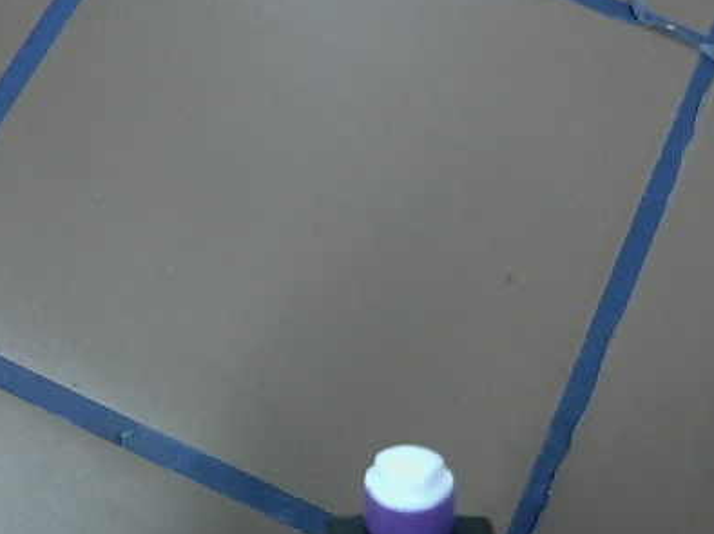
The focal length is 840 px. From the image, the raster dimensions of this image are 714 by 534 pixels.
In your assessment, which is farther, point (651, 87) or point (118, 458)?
point (651, 87)

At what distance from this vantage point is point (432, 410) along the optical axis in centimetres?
30.2

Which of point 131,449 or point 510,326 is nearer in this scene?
point 131,449

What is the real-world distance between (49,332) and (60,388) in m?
0.021

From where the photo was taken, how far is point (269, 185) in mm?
321

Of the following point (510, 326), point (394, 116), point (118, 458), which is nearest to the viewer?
point (118, 458)

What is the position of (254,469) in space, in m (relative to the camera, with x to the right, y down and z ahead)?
(-0.036, 0.071, 0.292)

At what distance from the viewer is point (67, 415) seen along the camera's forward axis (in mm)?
293

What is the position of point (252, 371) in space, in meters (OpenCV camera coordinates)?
(-0.037, 0.038, 0.301)

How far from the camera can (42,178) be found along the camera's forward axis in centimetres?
31.6

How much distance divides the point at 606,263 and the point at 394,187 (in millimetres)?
86

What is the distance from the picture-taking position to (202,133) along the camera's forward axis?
0.325m

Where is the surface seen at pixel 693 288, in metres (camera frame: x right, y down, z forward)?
(0.128, 0.008, 0.321)

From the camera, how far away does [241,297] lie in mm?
308

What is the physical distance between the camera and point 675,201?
331mm

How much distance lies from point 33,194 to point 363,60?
0.453 ft

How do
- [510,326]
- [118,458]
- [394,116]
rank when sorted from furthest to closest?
[394,116]
[510,326]
[118,458]

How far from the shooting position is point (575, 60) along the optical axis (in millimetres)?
345

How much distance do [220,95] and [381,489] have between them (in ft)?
0.729

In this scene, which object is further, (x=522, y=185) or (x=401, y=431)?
(x=522, y=185)

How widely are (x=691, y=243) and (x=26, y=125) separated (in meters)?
0.260

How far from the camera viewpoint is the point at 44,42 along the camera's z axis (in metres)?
0.331

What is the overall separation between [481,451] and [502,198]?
0.318ft
